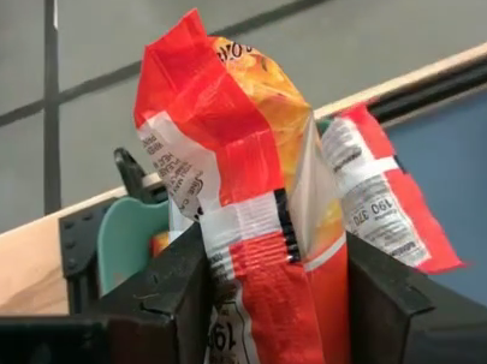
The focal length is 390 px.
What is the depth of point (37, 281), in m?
0.37
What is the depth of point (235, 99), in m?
0.09
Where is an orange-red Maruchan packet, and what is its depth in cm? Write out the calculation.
Position in the image: (224, 120)
Opposite edges: (190, 217), (332, 179)
Apparent size = sqrt((332 - 190)^2 + (217 - 179)^2) = 147 px
True size: about 3.5 cm
Distance = focal length * true size / apparent size = 390 * 3.5 / 147 = 9.3 cm
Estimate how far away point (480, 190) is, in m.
0.31
